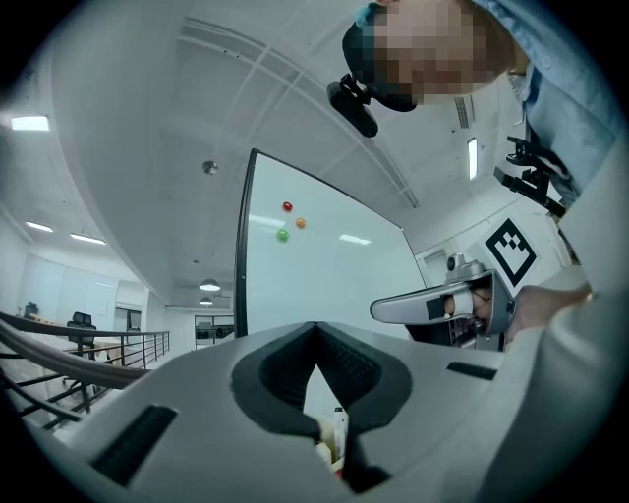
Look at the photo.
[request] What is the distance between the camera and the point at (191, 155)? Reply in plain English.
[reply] The point at (191, 155) sits about 5.2 feet away.
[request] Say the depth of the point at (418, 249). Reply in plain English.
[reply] I'd estimate 12.1 feet.
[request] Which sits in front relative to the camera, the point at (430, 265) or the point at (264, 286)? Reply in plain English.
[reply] The point at (264, 286) is in front.
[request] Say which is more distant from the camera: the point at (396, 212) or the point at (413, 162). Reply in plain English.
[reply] My answer is the point at (396, 212).
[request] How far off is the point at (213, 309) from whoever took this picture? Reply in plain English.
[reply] The point at (213, 309) sits about 15.4 feet away.
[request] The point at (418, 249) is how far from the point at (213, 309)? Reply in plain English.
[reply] It comes to 23.3 feet.
